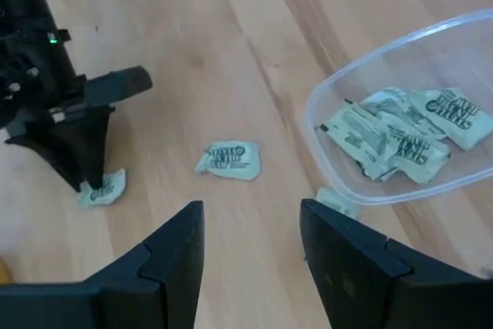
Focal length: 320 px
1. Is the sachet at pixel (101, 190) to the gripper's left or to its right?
Left
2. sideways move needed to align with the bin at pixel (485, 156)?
17 centimetres right
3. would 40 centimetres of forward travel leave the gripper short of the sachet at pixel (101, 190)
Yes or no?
No
